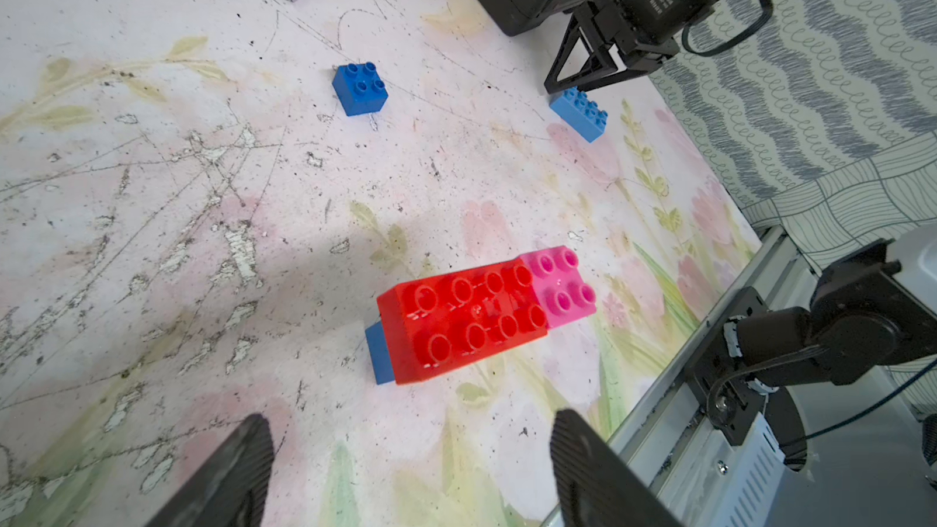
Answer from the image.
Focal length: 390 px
<question>What distance along the pointing axis separates the jaws from the pink brick seen at 559,284? Tell me briefly.</question>
<answer>8.0 cm or so.</answer>
<question>Are my fingertips within 4.2 cm of the red brick seen at 460,321?</question>
<answer>no</answer>
<question>tcp to the loose blue square lego brick seen at 360,88 along the approach axis, how far
Tell me briefly.</question>
<answer>24.7 cm along the approach axis.</answer>
<question>As viewed from the wrist camera, by how much is the loose blue square lego brick seen at 360,88 above or below the gripper's line? Answer in a sentence.</question>
<answer>I'd say 3.1 cm up.</answer>
<question>how much left or right till im lined up with the loose blue square lego brick seen at 360,88
Tell me briefly.</question>
<answer>Maybe 4.0 cm to the left.</answer>
<question>Which direction and how far sideways to align the fingertips with the pink brick seen at 559,284? Tell me briefly.</question>
<answer>Close to 6.5 cm to the right.</answer>
